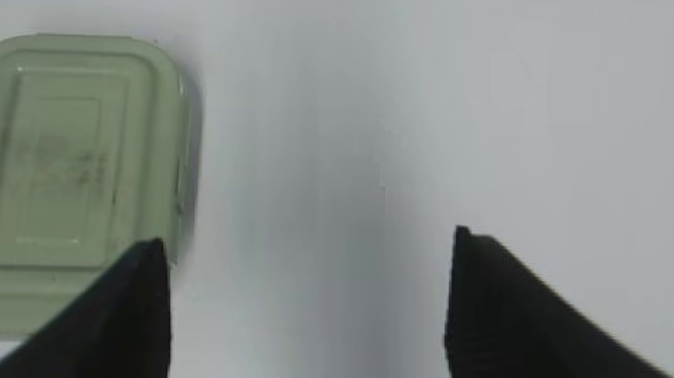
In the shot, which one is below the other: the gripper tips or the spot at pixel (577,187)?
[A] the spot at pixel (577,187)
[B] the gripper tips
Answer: [B] the gripper tips
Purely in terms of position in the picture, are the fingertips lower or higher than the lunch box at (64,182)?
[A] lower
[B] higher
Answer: [A] lower
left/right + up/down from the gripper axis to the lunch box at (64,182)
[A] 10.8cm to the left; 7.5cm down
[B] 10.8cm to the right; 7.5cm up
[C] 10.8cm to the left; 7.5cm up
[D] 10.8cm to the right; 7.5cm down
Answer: [A] 10.8cm to the left; 7.5cm down
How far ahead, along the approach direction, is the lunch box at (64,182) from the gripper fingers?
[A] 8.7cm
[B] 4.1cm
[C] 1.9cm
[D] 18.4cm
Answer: [D] 18.4cm
